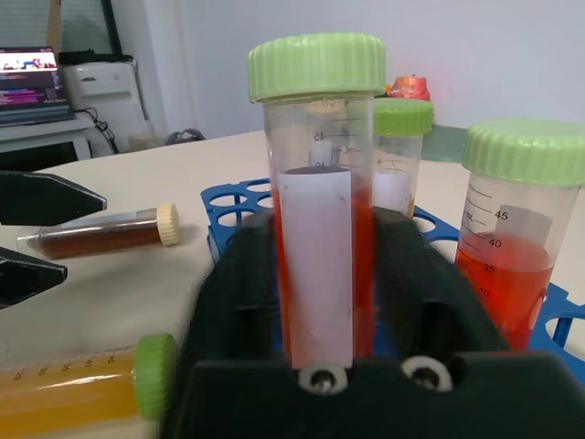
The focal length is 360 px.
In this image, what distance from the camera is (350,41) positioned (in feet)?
0.25

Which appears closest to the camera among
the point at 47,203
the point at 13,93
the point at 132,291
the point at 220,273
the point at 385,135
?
the point at 220,273

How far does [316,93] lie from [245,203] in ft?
0.58

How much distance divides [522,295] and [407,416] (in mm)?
66

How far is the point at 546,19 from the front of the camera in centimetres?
45.7

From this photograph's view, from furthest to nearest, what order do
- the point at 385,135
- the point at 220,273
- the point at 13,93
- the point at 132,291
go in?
the point at 13,93, the point at 132,291, the point at 385,135, the point at 220,273

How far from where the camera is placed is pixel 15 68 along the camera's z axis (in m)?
1.23

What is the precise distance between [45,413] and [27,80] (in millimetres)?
1491

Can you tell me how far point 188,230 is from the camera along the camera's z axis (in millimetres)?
311

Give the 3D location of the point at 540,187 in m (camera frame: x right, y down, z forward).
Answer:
(0.058, -0.007, 0.082)

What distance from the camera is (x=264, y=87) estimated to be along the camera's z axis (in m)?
0.08

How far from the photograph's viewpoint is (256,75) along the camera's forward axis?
82mm

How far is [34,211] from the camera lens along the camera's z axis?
0.18m

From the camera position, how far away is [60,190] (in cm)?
18.3

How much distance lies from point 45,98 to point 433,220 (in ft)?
4.96

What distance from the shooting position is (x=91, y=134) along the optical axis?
1.19 metres

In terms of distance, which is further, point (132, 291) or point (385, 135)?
point (132, 291)

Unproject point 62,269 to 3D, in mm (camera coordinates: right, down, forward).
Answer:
(-87, 20, 139)

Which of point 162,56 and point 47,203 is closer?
point 47,203

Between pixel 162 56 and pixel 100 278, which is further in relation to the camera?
pixel 162 56

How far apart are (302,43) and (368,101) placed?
23 mm

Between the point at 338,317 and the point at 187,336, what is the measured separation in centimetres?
4.5

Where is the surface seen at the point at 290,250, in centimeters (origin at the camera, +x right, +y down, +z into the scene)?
(0.0, 0.9, 9.6)
